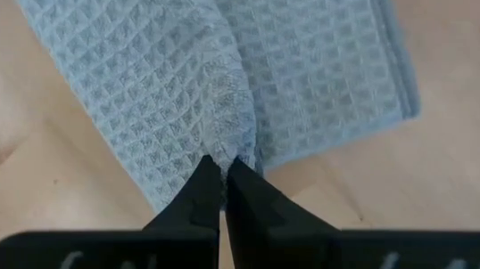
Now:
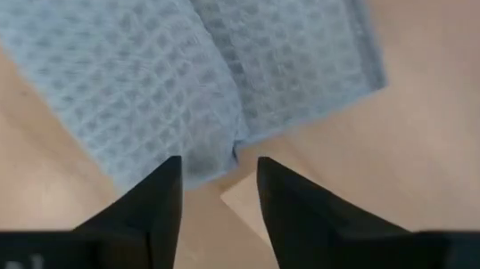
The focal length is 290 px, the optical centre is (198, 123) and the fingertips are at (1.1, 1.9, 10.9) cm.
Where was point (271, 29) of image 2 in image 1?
[306, 54]
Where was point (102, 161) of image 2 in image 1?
[132, 171]
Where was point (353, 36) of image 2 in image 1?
[389, 64]
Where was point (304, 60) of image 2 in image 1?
[340, 84]
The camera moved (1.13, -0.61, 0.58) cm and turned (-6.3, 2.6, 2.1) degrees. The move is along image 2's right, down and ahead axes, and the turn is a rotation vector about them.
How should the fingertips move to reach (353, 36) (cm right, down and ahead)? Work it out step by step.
Match in image 1: (389, 64)
Lens distortion: small
Without the rotation = (389, 64) rotated by (6.3, -2.6, -2.1) degrees = (373, 25)
Parallax in x = 373 - 353 = 20 px
Pixels from centre = 373 - 198 = 175 px
Depth = (focal length * move right - pixels from centre * move ahead) / parallax = (290 * 1.13 - 175 * 0.58) / 20 = (327.7 - 101.5) / 20 = 226.2 / 20 = 11.3 cm
Right of the camera = (x - centre x) * depth / focal length = (353 - 198) * 11.3 / 290 = 6.0 cm
Down from the camera = (y - centre y) * depth / focal length = (36 - 123) * 11.3 / 290 = -3.4 cm
From the fingertips = (right, down, depth) - fingertips = (6.0, -3.4, 11.3) - (1.1, 1.9, 10.9) = (4.9, -5.3, 0.4) cm
Between the fingers? no
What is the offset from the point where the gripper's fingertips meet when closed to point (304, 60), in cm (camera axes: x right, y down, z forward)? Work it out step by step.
Match in image 1: (340, 84)
Lens distortion: small
Without the rotation = (340, 84) rotated by (6.3, -2.6, -2.1) degrees = (325, 47)
Parallax in x = 325 - 304 = 21 px
Pixels from centre = 325 - 198 = 127 px
Depth = (focal length * move right - pixels from centre * move ahead) / parallax = (290 * 1.13 - 127 * 0.58) / 21 = (327.7 - 73.66) / 21 = 254.04 / 21 = 12.1 cm
Right of the camera = (x - centre x) * depth / focal length = (304 - 198) * 12.1 / 290 = 4.4 cm
Down from the camera = (y - centre y) * depth / focal length = (60 - 123) * 12.1 / 290 = -2.6 cm
From the fingertips = (right, down, depth) - fingertips = (4.4, -2.6, 12.1) - (1.1, 1.9, 10.9) = (3.3, -4.5, 1.2) cm
Between the fingers? no
